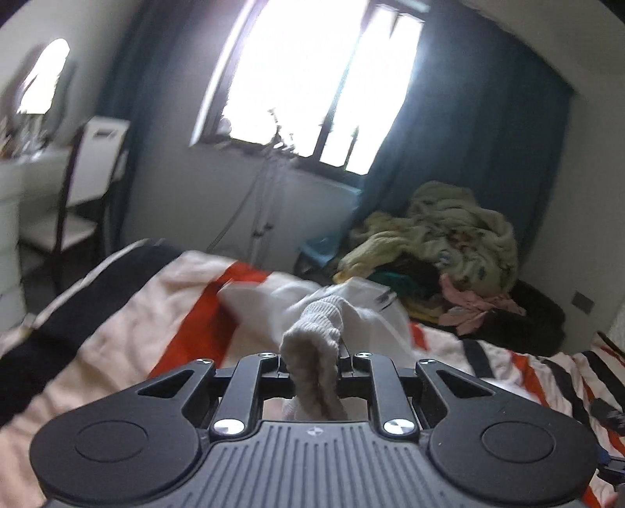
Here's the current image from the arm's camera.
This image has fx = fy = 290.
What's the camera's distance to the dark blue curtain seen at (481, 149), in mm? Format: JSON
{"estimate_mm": 1573}
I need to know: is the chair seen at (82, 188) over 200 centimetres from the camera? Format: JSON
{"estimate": false}
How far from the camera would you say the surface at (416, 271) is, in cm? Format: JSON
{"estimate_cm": 137.6}
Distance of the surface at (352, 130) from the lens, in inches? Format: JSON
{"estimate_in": 67.0}
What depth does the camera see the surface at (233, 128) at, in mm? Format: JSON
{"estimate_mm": 1673}
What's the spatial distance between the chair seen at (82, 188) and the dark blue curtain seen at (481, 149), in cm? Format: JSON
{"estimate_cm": 223.5}
